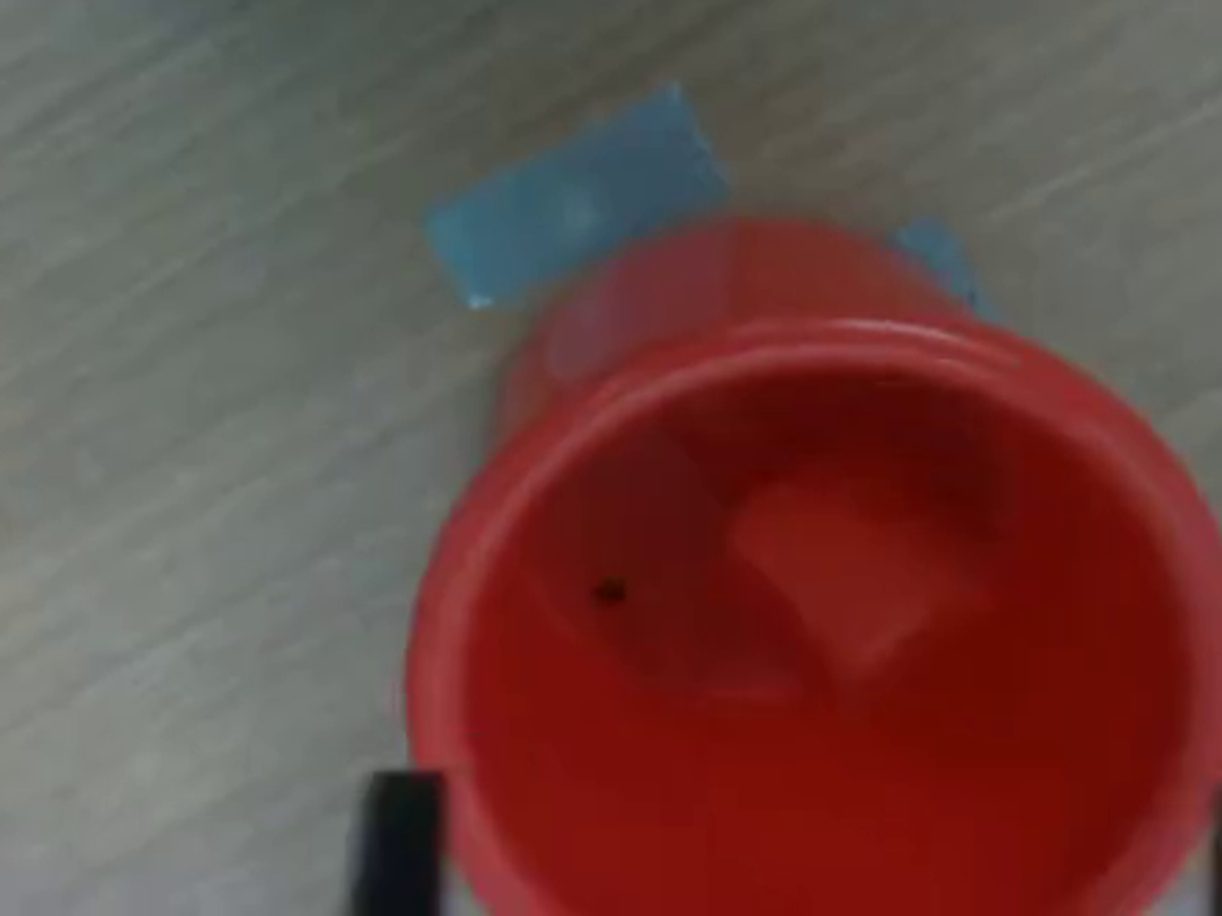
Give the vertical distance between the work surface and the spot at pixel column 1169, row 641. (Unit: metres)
0.070 m
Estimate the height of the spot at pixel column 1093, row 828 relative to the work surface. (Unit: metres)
0.066 m
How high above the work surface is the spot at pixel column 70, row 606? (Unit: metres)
0.000 m
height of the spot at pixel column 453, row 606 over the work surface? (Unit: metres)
0.072 m
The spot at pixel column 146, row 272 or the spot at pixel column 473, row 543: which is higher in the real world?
the spot at pixel column 473, row 543
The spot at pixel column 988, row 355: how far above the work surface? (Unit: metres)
0.073 m
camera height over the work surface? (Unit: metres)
0.246 m
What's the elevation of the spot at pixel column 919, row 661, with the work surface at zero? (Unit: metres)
0.016 m
